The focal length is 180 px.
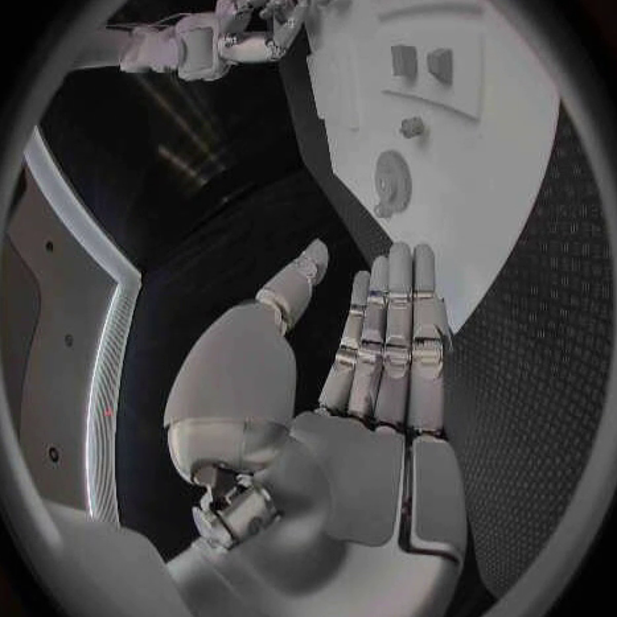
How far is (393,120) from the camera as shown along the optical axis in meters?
0.137

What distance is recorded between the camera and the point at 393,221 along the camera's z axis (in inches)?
8.73

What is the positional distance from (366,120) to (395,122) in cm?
6.0

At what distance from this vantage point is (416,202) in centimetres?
16.1

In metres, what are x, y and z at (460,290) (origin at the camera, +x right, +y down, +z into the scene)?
(0.146, -0.015, 0.138)

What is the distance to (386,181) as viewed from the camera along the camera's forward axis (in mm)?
173

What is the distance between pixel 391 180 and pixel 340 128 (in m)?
0.164

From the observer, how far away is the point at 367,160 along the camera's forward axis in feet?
0.715

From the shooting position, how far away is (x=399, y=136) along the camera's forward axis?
0.140m

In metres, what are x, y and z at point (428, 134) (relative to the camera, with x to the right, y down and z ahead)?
(0.101, -0.118, 0.105)

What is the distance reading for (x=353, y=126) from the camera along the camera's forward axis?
202 mm

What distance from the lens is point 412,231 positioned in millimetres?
187

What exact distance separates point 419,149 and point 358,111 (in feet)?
0.382

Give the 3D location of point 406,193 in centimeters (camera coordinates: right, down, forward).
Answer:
(10.3, -9.8, 16.2)

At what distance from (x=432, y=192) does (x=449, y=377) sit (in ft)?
0.606

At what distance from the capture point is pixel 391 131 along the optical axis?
146mm
